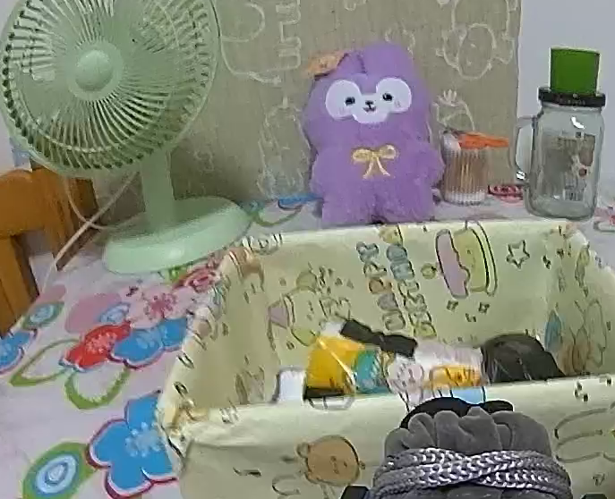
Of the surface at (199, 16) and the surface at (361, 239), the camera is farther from the surface at (199, 16).
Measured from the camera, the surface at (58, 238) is 27.7 in away.
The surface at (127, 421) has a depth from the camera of 13.3 in.
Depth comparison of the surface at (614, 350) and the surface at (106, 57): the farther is the surface at (106, 57).
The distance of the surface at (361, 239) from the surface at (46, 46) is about 13.8 in.
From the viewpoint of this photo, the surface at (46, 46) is 17.0 in away.
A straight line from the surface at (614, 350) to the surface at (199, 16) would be 16.4 in long.
